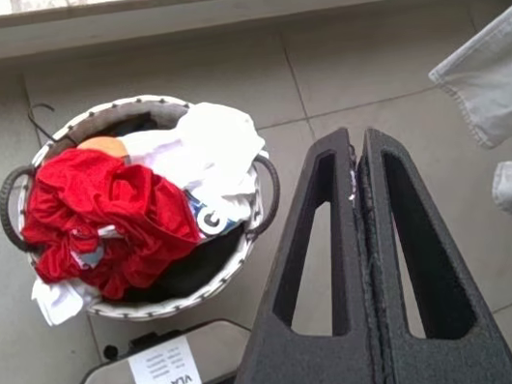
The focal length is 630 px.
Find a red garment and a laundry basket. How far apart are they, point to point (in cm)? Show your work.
Red garment: at (94, 192), depth ≈ 88.9 cm
Laundry basket: at (158, 107), depth ≈ 109.1 cm
Difference across the image ≈ 15.1 cm
Depth difference = 109.1 - 88.9 = 20.2 cm
Straight-line distance = √(difference across the image² + depth difference²) = √(15.1² + 20.2²) = 25.2 cm
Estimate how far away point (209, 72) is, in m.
1.51
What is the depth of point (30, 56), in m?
1.35
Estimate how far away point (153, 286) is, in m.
1.08
